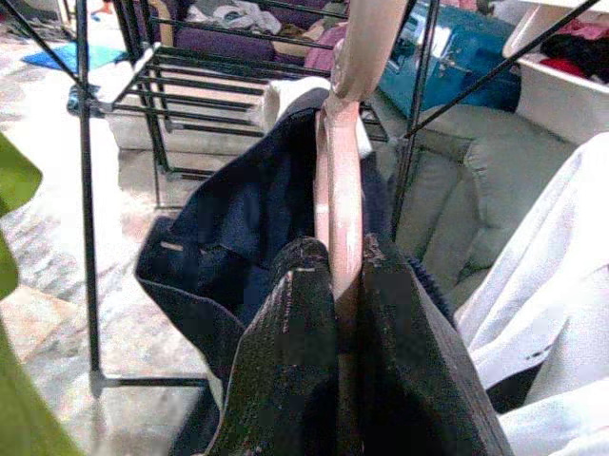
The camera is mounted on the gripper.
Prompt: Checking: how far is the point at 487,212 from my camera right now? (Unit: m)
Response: That's 0.653 meters.

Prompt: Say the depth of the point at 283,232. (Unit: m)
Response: Close to 0.183 meters.

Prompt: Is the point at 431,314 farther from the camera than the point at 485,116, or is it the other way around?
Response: It's the point at 485,116.

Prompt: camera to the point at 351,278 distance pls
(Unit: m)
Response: The depth is 0.077 meters.

